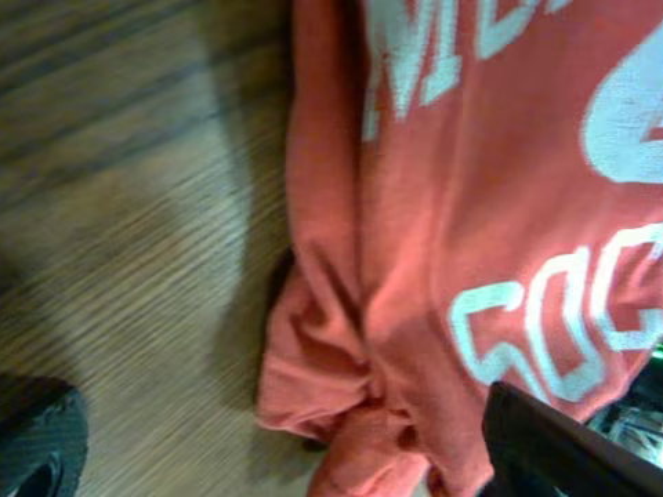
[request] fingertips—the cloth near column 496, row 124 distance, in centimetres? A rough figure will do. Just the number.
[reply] 8
